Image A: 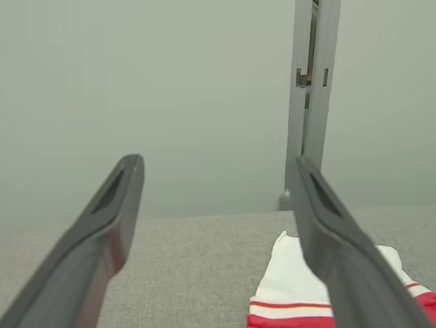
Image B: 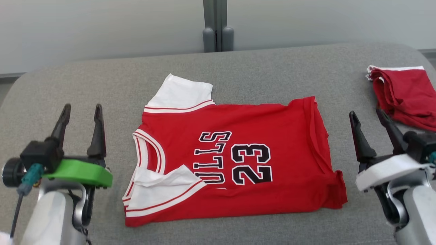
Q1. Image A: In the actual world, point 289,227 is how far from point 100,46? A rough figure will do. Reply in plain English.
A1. Close to 18 inches.

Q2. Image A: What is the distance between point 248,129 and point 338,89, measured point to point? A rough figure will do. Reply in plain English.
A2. About 7 inches, straight-line.

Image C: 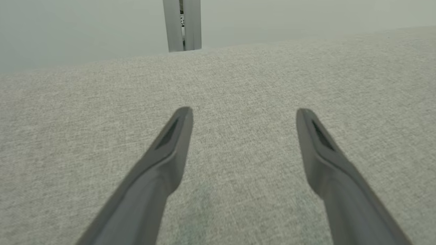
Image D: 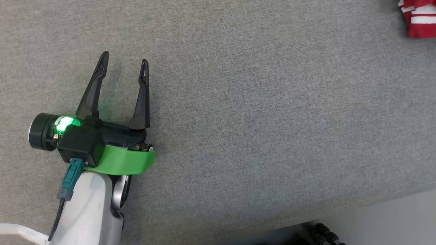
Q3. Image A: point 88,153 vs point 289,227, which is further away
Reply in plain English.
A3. It would be point 88,153.

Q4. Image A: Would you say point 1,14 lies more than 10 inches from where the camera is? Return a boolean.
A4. True

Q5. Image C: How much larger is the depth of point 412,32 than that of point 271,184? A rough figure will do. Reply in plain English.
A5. Roughly 9 inches farther from the camera.

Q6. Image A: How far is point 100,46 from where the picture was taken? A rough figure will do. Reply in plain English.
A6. The camera is 25 inches from point 100,46.

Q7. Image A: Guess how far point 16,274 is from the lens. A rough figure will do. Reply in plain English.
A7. Close to 15 inches.

